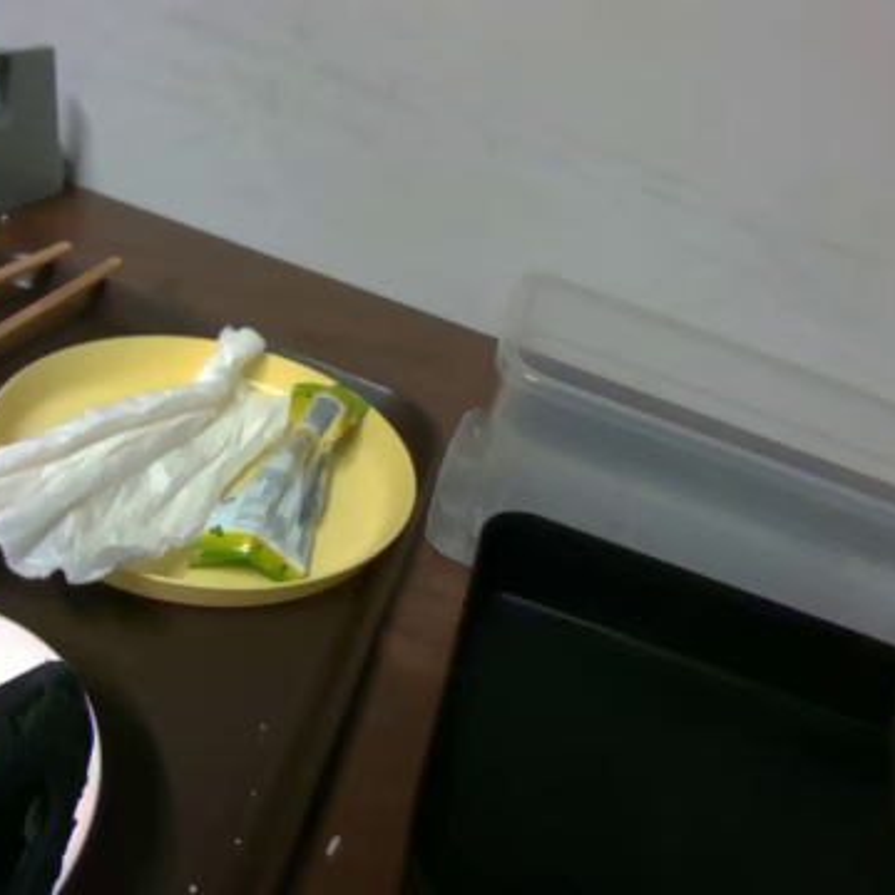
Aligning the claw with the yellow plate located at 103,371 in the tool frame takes 0.18 meters to the left and 0.06 meters down.
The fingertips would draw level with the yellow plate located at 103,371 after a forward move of 0.30 meters.
